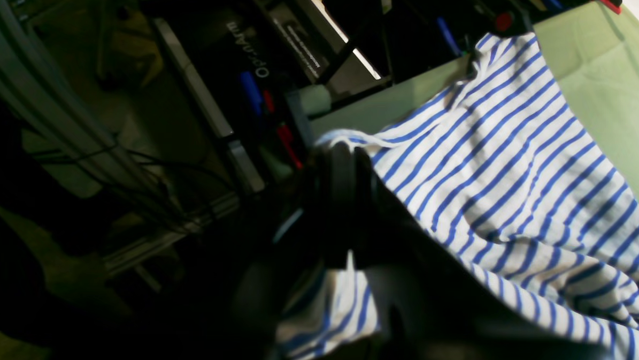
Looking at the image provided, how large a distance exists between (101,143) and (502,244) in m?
0.56

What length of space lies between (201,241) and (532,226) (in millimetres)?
888

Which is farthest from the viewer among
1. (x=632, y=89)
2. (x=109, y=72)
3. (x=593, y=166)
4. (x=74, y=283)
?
(x=109, y=72)

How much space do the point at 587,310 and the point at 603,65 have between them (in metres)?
0.38

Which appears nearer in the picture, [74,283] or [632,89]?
[632,89]

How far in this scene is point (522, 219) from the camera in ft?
0.94

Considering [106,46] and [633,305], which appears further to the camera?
[106,46]

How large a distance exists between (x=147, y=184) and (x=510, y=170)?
2.132 feet

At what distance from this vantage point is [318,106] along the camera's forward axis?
12.83 inches

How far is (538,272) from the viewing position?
26.4cm

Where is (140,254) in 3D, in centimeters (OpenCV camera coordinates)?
(-53.4, 22.2, 88.7)

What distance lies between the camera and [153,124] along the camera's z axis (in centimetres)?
117.2

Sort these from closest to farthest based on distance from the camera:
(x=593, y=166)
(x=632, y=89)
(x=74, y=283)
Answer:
(x=593, y=166) → (x=632, y=89) → (x=74, y=283)

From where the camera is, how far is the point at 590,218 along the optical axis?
0.975ft

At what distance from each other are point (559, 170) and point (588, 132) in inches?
3.75

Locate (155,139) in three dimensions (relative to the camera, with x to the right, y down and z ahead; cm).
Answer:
(-62.9, -15.5, 114.1)

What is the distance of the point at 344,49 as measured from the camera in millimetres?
740

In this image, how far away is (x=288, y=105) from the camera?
26.0 cm

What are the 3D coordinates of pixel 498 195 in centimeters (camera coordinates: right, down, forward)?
(18.7, 1.6, 29.5)

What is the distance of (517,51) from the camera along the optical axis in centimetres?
34.1

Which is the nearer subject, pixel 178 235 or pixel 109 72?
pixel 178 235

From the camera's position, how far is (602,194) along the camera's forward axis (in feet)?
0.99

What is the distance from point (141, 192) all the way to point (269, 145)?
46.4 cm
